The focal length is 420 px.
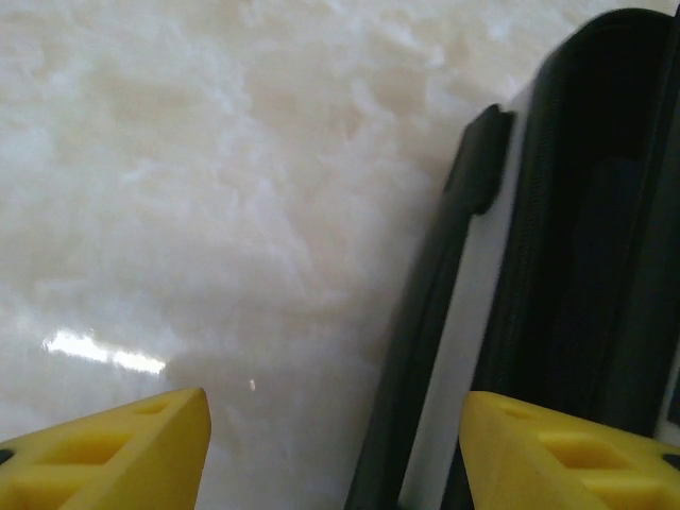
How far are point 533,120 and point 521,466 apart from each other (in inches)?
4.61

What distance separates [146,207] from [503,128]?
167mm

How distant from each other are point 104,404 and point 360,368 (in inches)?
4.83

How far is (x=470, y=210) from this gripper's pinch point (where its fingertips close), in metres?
0.098

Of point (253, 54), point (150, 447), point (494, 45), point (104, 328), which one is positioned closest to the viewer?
point (150, 447)

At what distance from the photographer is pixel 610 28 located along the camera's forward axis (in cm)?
15.8

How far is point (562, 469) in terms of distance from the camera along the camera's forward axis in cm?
6.0

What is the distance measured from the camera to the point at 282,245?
8.75 inches

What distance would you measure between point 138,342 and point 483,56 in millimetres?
278

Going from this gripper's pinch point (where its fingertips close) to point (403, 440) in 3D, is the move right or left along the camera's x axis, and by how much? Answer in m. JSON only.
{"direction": "right", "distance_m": 0.025}

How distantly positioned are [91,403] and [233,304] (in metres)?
0.076

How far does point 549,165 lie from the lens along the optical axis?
0.437 ft

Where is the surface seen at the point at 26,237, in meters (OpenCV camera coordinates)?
(-0.142, -0.010, 0.191)

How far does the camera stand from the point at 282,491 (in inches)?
7.86

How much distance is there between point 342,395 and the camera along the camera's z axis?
21.6 centimetres

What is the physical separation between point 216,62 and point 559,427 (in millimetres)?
235

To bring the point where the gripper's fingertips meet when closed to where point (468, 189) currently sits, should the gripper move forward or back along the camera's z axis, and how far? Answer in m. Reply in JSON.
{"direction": "forward", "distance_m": 0.064}

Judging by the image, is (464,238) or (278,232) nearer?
(464,238)

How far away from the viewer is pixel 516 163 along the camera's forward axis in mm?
146

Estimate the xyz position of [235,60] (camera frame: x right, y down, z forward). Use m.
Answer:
(-0.055, -0.112, 0.234)

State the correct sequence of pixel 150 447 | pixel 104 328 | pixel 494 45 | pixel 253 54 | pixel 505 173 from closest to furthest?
pixel 150 447 < pixel 505 173 < pixel 104 328 < pixel 253 54 < pixel 494 45

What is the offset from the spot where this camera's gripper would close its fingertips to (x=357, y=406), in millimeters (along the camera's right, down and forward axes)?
(12, 42, 123)

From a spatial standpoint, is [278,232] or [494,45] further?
[494,45]

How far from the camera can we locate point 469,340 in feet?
0.442

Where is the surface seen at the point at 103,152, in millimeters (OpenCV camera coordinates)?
(-114, -53, 207)

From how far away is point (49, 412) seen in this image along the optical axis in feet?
0.593

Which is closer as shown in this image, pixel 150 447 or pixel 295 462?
pixel 150 447
